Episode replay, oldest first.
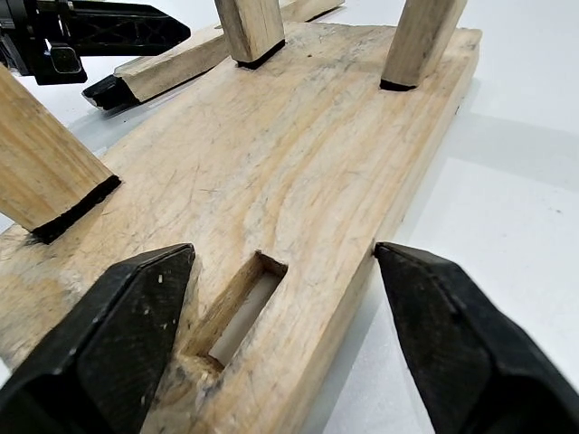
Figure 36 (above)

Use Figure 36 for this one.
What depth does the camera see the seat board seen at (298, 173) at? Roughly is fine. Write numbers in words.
twelve centimetres

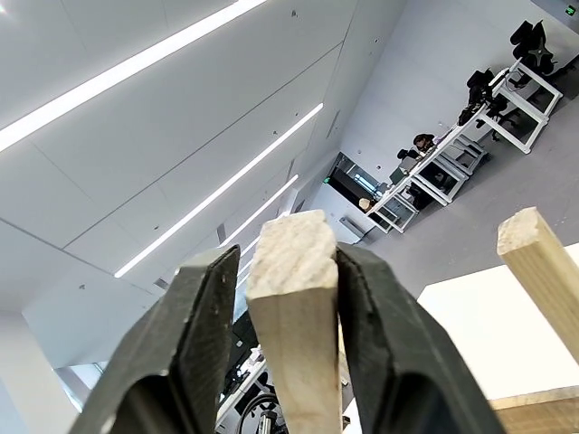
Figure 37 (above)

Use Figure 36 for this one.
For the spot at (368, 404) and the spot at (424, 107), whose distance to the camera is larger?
the spot at (424, 107)

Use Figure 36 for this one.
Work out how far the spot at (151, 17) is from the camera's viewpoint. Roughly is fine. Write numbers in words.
twenty-one centimetres

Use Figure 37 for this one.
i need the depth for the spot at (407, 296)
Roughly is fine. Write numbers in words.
seven centimetres

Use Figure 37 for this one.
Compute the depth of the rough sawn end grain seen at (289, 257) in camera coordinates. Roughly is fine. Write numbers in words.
nine centimetres

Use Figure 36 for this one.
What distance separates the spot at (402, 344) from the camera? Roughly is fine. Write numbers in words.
eight centimetres

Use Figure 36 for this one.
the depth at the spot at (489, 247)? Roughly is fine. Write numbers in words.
twelve centimetres

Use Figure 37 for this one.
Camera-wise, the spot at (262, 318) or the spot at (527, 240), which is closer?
the spot at (262, 318)

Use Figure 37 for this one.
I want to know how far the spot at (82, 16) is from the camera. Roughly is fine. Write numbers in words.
one hundred forty-nine centimetres

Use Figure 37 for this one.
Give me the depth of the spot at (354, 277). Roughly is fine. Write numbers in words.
seven centimetres

